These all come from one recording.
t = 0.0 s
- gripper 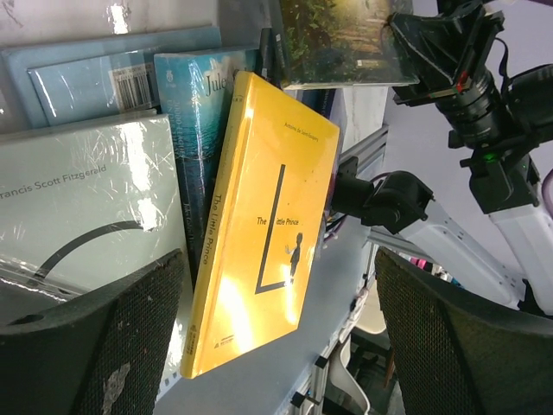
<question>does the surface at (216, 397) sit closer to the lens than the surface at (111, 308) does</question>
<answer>no</answer>
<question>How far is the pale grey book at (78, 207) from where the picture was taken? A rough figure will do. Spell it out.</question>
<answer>one hundred eighty-two millimetres</answer>
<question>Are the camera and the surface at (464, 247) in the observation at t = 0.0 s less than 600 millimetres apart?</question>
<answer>yes</answer>
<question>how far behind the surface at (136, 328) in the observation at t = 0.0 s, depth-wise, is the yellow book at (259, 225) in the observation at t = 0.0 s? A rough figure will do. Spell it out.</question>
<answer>one hundred sixty-three millimetres</answer>
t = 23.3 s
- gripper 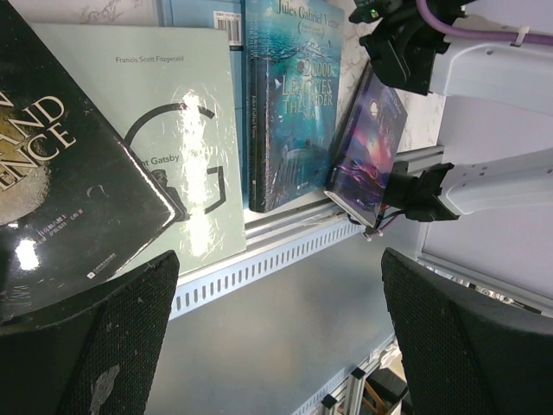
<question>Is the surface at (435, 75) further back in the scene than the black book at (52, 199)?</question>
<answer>yes</answer>
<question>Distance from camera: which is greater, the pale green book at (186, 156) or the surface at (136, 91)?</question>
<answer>the pale green book at (186, 156)</answer>
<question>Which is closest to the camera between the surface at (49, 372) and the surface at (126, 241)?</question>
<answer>the surface at (49, 372)</answer>
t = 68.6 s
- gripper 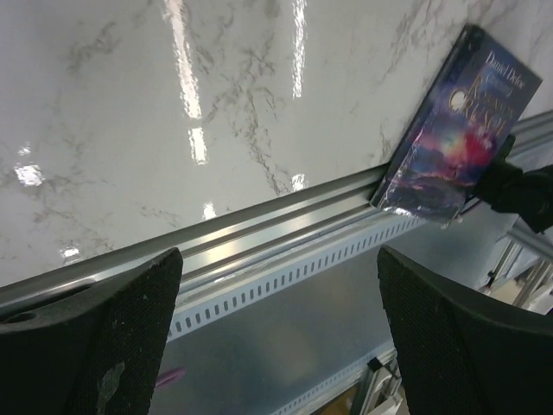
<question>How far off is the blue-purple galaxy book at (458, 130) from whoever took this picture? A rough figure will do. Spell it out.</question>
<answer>three hundred ninety-eight millimetres</answer>
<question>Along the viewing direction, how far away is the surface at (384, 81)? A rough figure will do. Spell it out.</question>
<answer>three hundred thirty-five millimetres</answer>
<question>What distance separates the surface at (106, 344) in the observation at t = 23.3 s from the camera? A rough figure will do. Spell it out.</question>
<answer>eighty-eight millimetres</answer>
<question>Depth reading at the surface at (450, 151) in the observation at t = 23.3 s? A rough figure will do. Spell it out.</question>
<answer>eight hundred twenty-four millimetres</answer>
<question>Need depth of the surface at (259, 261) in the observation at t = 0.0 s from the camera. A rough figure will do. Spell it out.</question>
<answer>two hundred seventy-three millimetres</answer>
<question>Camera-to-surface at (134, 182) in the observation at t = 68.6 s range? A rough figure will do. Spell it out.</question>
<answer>two hundred fifty-seven millimetres</answer>
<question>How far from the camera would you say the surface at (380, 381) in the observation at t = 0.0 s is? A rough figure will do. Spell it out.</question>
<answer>three thousand nine hundred ninety-four millimetres</answer>
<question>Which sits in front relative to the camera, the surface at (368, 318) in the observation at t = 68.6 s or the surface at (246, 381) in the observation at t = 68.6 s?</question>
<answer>the surface at (246, 381) in the observation at t = 68.6 s</answer>
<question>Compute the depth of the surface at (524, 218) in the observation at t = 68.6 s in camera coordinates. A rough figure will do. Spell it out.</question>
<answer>four hundred twenty-seven millimetres</answer>
